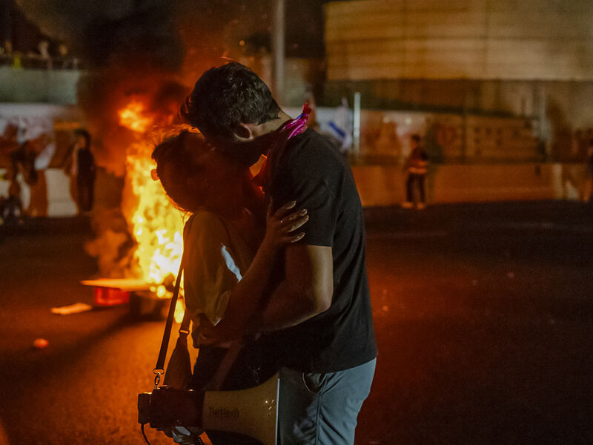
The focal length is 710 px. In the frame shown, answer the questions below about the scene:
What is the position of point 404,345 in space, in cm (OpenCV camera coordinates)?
(91, 105, 600)

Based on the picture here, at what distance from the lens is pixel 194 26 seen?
752 centimetres

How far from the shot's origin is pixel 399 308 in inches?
289

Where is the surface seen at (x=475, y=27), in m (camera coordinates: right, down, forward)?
(7.89, -8.61, 31.24)

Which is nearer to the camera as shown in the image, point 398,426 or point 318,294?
point 318,294

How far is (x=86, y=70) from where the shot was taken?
25.4ft

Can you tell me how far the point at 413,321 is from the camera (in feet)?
22.4

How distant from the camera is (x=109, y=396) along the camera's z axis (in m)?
4.75

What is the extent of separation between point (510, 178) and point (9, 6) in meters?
31.6

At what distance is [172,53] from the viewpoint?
7057 mm

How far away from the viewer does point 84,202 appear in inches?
567

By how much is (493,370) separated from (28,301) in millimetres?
4796

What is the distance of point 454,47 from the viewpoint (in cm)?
3109

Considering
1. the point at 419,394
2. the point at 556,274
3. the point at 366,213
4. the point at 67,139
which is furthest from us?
the point at 67,139

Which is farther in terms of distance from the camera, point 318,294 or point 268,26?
point 268,26

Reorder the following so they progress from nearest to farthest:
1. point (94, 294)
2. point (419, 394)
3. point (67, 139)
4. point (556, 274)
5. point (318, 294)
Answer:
point (318, 294)
point (419, 394)
point (94, 294)
point (556, 274)
point (67, 139)

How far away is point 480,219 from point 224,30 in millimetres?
8821

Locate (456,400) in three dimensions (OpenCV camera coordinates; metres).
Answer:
(1.07, 1.19, 4.75)

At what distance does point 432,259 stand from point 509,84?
2143 cm

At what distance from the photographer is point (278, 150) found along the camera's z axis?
2.01m

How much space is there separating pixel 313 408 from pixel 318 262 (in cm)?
51

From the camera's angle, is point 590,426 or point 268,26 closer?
point 590,426

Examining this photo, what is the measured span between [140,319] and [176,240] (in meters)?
1.14
